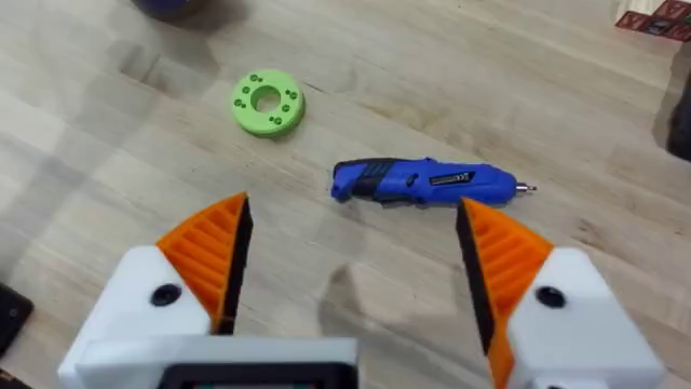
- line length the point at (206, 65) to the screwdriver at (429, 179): 0.332 m.
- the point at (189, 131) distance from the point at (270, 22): 0.187 m.
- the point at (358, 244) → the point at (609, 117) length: 0.345 m.
